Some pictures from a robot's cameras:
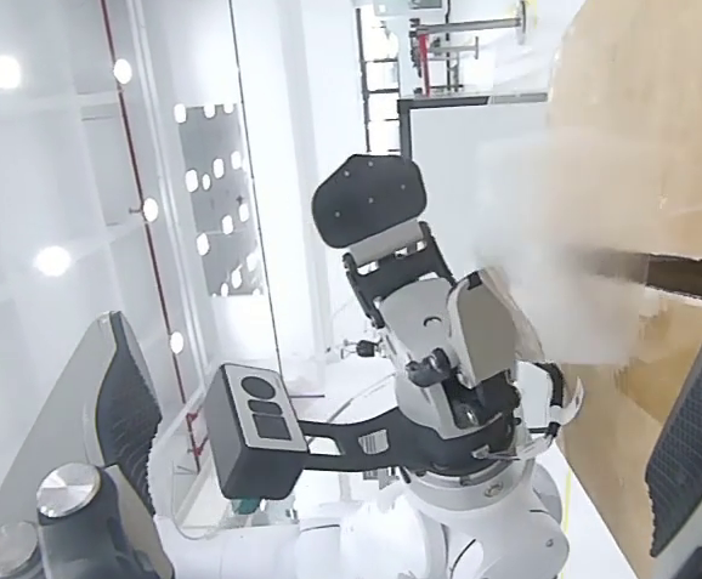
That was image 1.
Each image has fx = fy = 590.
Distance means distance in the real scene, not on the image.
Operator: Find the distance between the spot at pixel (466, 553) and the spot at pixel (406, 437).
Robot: Looks like 3.2 inches.
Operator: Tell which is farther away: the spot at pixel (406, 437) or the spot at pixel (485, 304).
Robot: That's the spot at pixel (406, 437).
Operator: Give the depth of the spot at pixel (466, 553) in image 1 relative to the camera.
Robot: Roughly 13.3 inches.
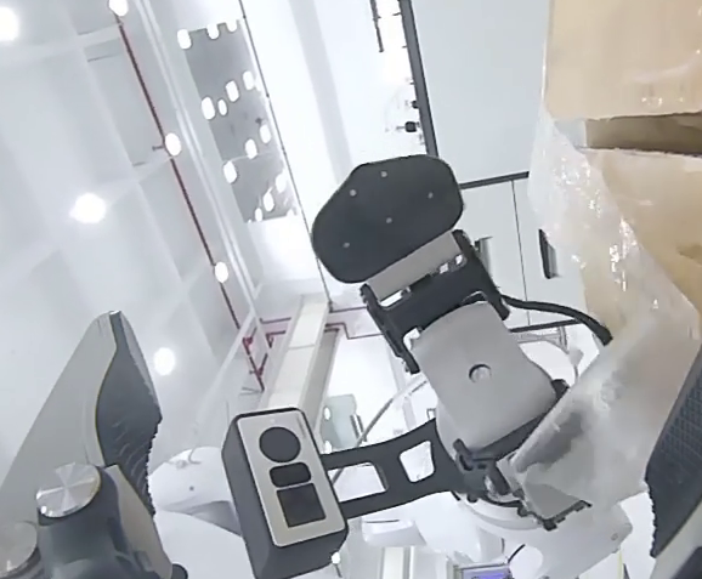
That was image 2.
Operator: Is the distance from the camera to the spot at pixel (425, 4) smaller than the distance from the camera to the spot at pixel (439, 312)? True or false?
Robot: false
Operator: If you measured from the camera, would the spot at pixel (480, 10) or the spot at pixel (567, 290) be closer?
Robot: Looks like the spot at pixel (480, 10).
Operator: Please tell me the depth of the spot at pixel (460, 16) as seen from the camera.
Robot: Maybe 36.7 inches.
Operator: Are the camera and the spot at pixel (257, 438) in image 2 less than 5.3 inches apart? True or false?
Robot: false
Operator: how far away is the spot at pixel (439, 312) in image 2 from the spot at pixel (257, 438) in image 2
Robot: About 3.8 inches.
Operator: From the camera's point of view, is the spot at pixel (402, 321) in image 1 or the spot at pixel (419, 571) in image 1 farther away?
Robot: That would be the spot at pixel (419, 571) in image 1.
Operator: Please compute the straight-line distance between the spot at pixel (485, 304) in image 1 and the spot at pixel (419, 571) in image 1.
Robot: Straight line: 8.9 inches.
